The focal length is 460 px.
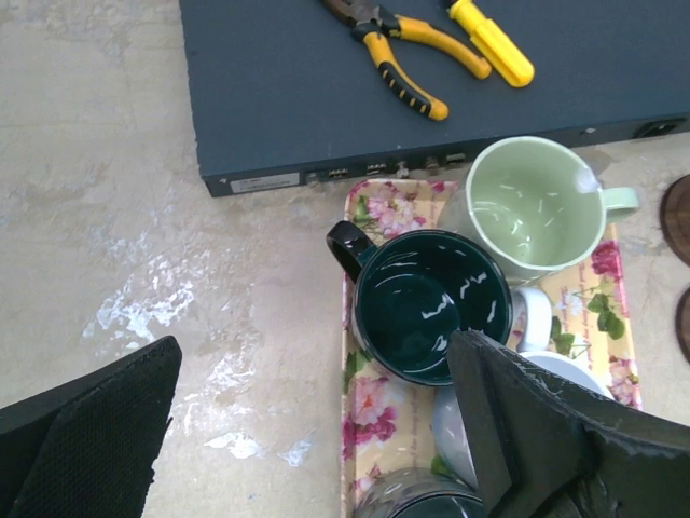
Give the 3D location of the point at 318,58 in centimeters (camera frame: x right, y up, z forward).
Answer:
(-2.0, 14.8, 34.5)

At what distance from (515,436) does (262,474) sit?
0.253 m

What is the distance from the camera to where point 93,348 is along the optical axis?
1.052ft

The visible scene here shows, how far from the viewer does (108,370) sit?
0.357 ft

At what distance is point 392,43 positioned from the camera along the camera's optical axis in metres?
0.352

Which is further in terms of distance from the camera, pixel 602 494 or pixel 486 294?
pixel 486 294

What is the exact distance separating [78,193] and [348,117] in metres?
0.212

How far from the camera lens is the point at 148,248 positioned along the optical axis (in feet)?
1.122

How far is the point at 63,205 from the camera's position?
13.61 inches

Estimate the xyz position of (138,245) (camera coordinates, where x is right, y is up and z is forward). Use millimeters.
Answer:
(-153, 10, 342)

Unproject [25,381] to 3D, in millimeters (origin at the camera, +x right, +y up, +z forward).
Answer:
(-217, -83, 311)

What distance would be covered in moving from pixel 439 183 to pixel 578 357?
0.167 metres

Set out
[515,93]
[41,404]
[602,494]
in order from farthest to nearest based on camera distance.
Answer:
[515,93] → [41,404] → [602,494]

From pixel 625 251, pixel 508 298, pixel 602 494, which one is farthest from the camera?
pixel 625 251

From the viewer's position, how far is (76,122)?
364 millimetres

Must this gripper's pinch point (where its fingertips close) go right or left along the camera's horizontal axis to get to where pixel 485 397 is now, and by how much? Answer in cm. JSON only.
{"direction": "right", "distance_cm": 4.3}

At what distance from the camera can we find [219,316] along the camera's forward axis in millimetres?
333

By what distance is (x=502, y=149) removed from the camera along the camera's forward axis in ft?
0.944

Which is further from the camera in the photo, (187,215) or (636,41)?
(636,41)

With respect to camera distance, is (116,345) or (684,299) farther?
(684,299)

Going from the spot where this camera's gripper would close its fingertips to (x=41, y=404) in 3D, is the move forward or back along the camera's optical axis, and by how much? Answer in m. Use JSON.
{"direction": "back", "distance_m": 0.059}

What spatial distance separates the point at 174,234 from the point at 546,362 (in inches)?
10.49

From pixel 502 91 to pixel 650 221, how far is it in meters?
0.169

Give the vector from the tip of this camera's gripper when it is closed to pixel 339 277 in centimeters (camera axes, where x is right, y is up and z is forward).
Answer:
(0.3, 1.2, 20.1)

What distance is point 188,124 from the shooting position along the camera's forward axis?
1.217 ft

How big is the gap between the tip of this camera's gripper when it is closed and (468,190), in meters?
0.161

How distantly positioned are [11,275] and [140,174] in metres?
0.115
